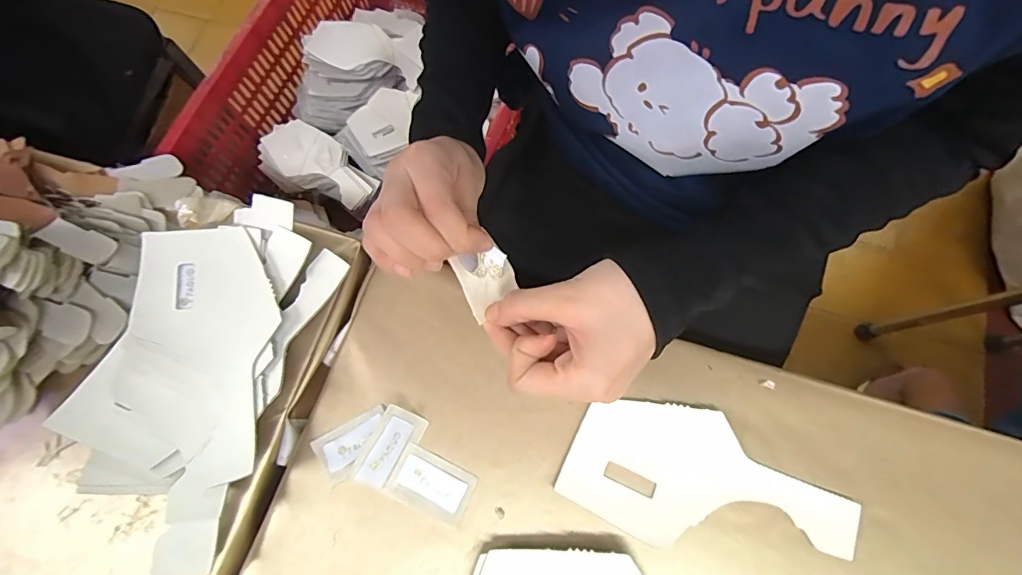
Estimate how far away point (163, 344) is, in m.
0.321
